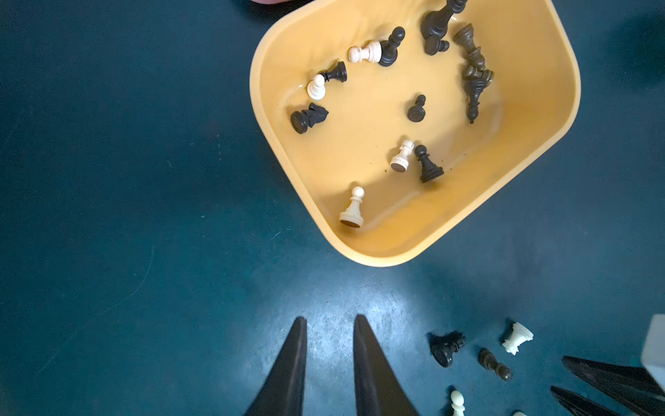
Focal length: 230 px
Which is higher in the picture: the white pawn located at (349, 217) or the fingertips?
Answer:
The white pawn located at (349, 217).
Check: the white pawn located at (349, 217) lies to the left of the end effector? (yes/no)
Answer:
No.
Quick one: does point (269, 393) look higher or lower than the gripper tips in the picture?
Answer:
Lower.
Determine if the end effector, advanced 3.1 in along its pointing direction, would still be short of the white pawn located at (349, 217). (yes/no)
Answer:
Yes.
